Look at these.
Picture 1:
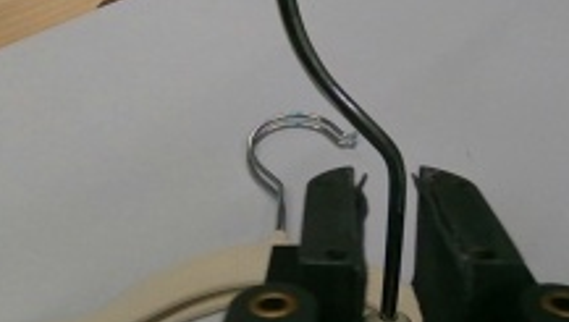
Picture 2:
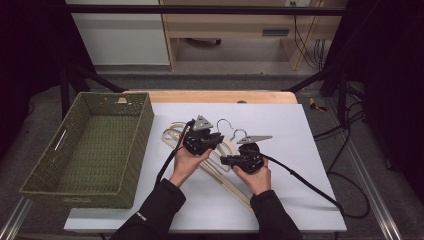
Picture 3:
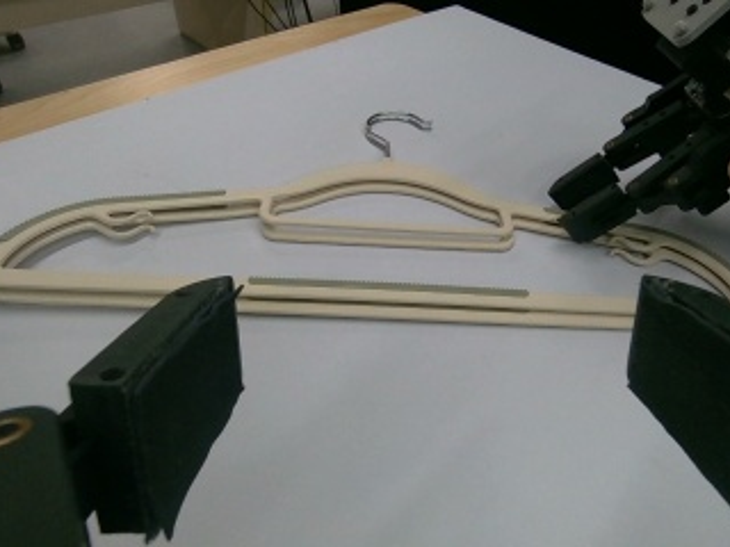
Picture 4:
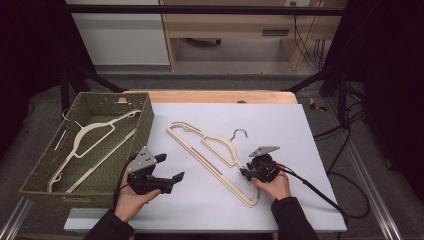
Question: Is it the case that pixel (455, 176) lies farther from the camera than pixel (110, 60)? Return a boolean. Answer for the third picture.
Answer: false

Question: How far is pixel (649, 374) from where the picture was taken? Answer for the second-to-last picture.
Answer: approximately 91 mm

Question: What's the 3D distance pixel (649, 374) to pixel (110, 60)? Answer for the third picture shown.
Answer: approximately 2099 mm

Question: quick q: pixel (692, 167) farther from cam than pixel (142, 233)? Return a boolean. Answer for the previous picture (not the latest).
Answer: false

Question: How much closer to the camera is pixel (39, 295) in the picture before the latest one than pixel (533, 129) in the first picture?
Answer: 41 mm

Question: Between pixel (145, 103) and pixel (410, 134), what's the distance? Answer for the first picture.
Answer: approximately 135 mm

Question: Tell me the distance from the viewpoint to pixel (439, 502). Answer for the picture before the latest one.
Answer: approximately 195 mm

